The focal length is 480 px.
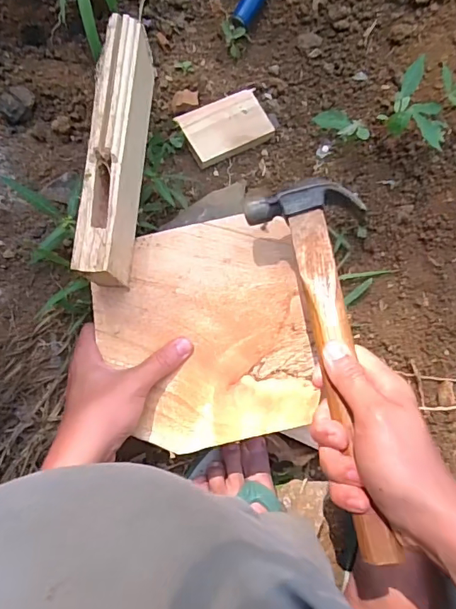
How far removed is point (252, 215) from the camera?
1.287ft

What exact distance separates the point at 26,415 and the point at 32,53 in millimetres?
421

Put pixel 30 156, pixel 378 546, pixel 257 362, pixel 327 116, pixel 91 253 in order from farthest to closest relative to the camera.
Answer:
1. pixel 30 156
2. pixel 327 116
3. pixel 257 362
4. pixel 91 253
5. pixel 378 546

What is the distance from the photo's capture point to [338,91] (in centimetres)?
57.8

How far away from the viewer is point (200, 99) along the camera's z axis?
58.0 centimetres

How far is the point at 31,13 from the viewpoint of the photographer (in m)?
0.57

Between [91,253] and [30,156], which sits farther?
[30,156]

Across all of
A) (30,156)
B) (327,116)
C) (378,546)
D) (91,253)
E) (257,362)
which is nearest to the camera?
(378,546)

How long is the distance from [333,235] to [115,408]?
1.030ft

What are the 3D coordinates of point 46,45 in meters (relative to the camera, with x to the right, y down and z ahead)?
(-0.219, -0.313, 0.578)

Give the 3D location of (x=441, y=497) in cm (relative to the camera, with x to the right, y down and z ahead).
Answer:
(12.3, 11.1, 27.5)

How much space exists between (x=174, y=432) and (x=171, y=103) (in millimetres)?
385

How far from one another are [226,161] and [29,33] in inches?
11.16

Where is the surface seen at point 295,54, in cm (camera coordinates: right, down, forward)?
(8.4, -30.8, 59.2)

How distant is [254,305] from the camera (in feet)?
1.41

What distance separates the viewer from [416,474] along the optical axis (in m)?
0.28

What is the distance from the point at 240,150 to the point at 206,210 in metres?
0.13

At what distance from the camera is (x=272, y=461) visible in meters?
0.50

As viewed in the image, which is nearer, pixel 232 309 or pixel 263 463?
pixel 232 309

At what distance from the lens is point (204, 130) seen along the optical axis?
54.9 centimetres

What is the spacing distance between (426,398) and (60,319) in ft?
1.35

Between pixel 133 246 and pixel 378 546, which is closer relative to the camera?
pixel 378 546

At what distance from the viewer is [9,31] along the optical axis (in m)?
0.56
